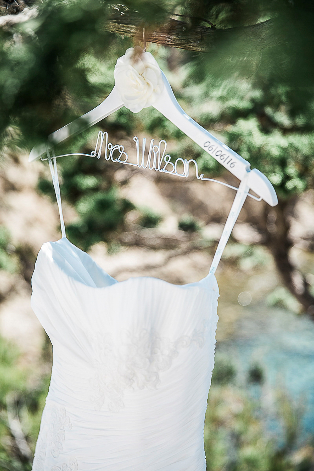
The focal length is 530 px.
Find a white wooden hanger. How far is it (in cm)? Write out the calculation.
Location: (189, 130)
Edges: (89, 111), (275, 194)
Size in pixels = sqrt((275 - 89)^2 + (194 - 111)^2) = 204 px
Real size: about 32.9 cm
Depth = focal length * real size / size in pixels = 530 * 32.9 / 204 = 85.5 cm
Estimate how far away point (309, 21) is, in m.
0.61
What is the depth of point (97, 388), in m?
0.88
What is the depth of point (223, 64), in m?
0.70
